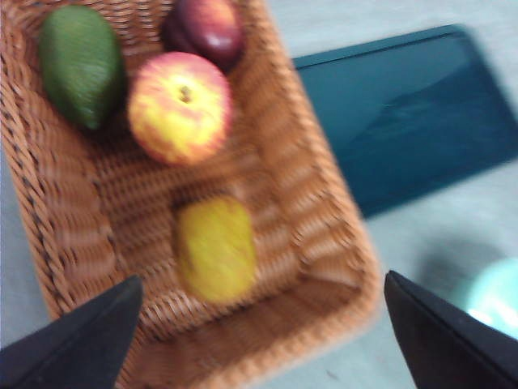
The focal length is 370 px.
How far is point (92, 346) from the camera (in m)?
0.093
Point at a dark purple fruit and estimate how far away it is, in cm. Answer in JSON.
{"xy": [207, 29], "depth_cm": 25.8}
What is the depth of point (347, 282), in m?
0.254
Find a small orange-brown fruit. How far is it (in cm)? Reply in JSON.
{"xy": [215, 247], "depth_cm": 23.2}
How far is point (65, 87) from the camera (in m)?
0.240
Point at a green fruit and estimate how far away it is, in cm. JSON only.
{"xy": [80, 66], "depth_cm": 23.9}
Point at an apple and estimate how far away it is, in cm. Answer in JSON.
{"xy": [180, 107], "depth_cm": 23.0}
